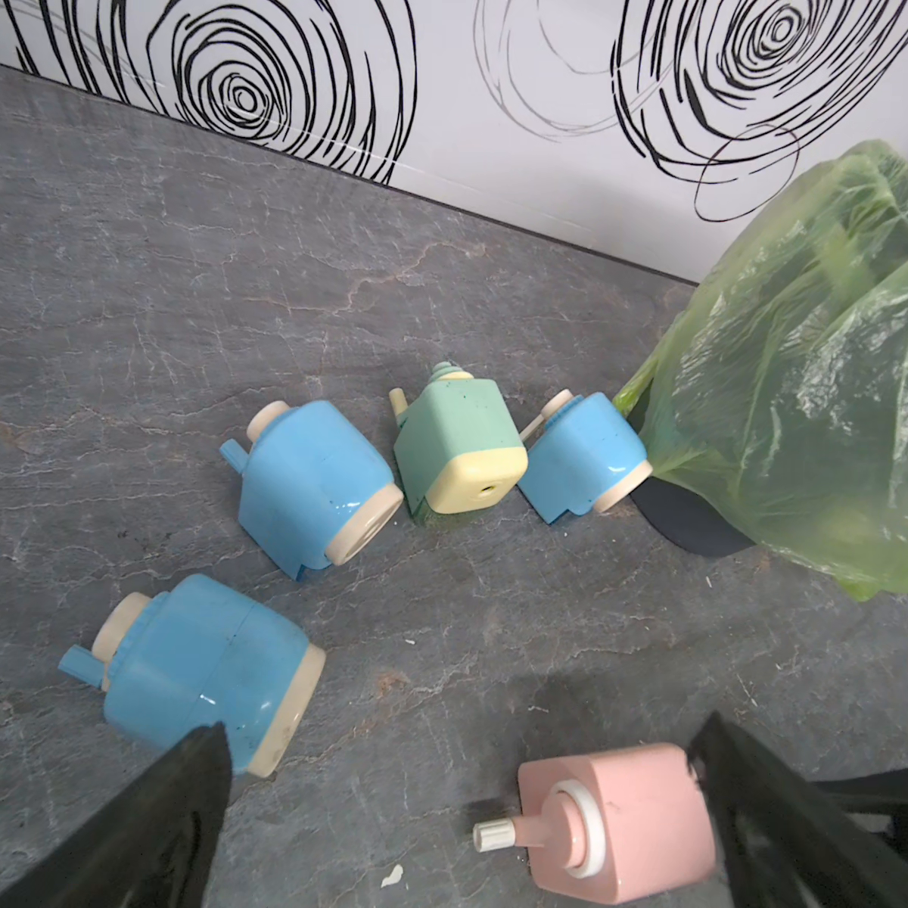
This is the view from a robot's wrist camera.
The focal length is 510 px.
Input: Is the fingertip distance to the blue sharpener shorter than 6 centimeters?
Output: nope
